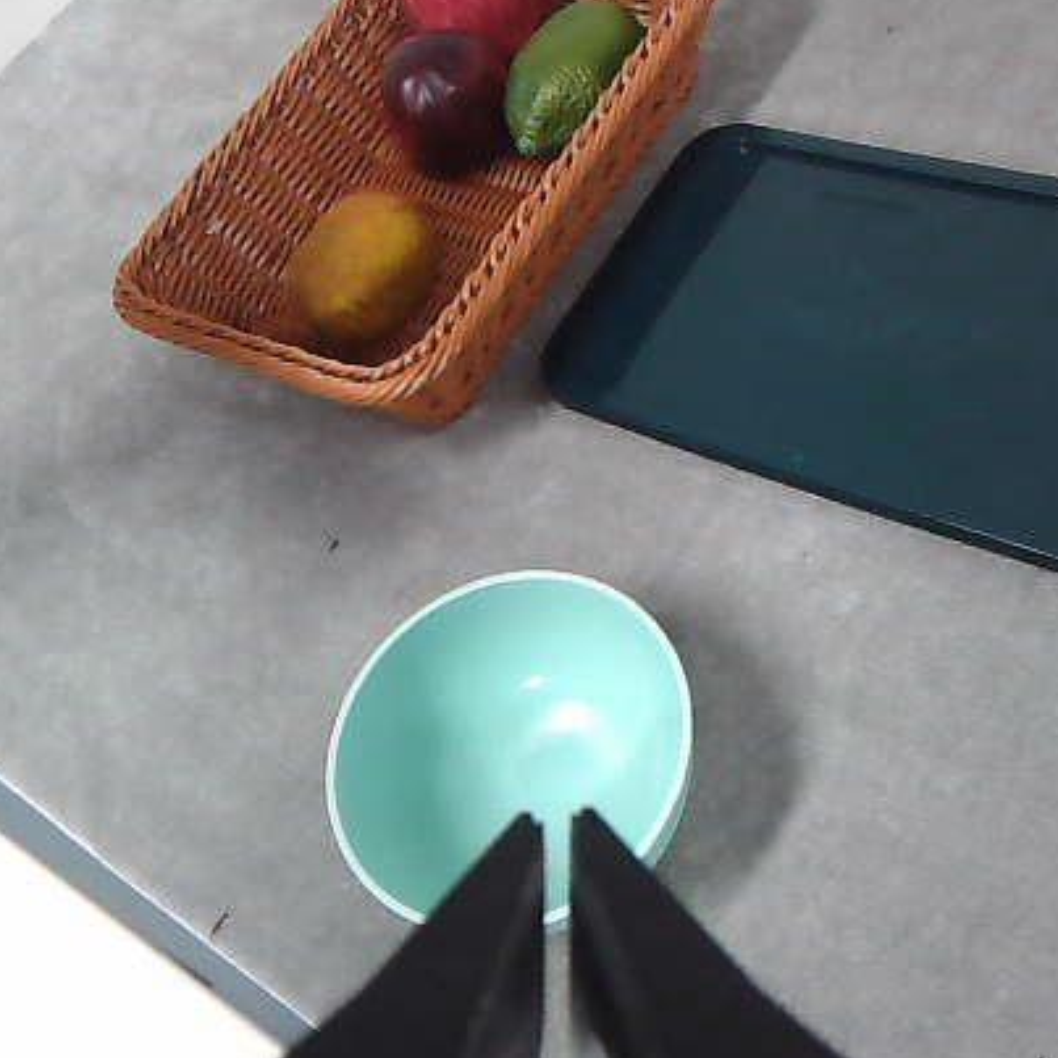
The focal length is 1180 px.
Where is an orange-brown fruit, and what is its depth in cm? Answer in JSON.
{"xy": [366, 261], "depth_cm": 49.9}
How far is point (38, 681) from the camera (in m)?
0.513
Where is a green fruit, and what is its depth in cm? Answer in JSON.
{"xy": [571, 74], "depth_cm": 51.6}
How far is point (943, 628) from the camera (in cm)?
39.7
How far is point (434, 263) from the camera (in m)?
0.512
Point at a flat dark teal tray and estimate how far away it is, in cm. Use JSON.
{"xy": [951, 345], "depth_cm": 44.8}
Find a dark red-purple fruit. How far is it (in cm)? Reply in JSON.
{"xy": [447, 87], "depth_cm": 53.7}
